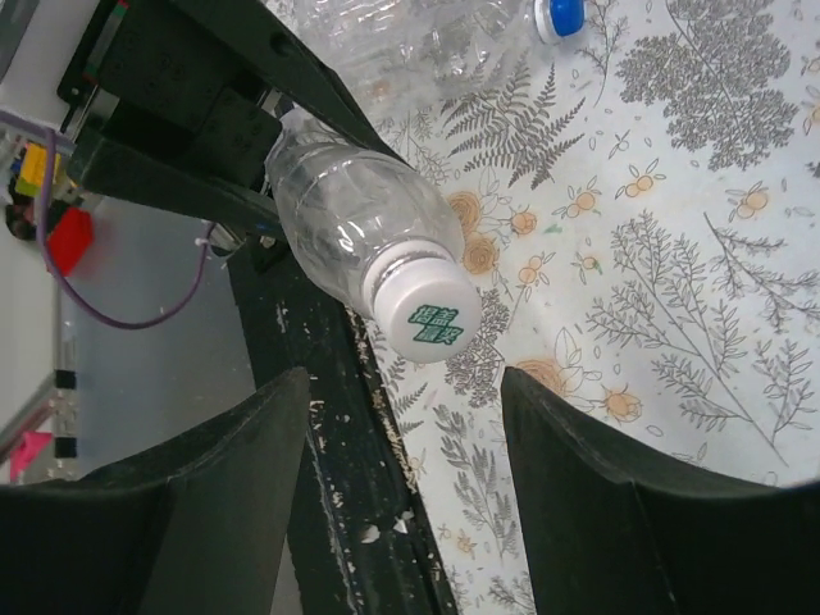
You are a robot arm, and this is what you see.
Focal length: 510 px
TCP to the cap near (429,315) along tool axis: 9 millimetres
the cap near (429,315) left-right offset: 7 millimetres to the right
